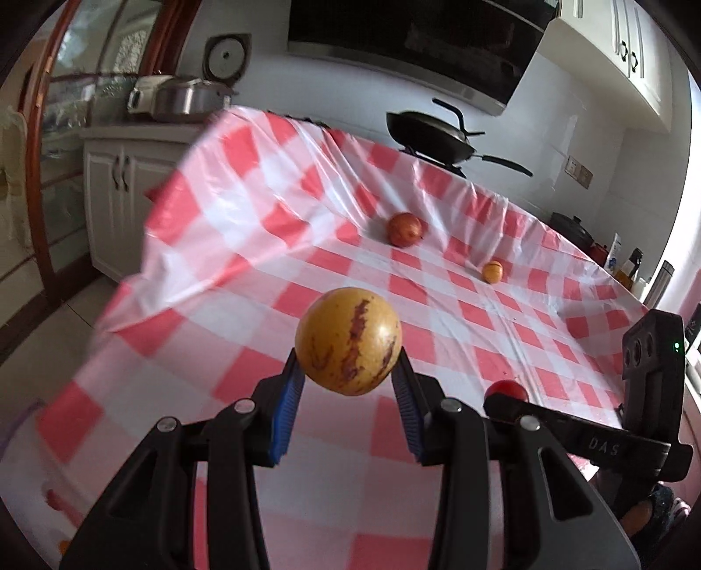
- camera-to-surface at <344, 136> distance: 47.1 centimeters
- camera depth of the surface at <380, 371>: 9.2 centimeters
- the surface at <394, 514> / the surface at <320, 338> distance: 12.9 centimeters
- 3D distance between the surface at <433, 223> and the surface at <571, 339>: 40.4 centimeters
